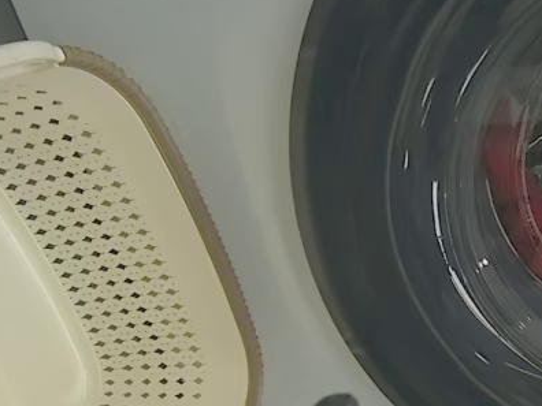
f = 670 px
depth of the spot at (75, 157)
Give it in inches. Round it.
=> 19 in.
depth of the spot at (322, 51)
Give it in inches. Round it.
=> 15 in.
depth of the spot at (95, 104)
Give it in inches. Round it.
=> 18 in.
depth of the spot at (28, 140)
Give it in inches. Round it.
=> 19 in.
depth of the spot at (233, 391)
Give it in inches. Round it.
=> 19 in.
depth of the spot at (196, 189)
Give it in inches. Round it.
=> 19 in.
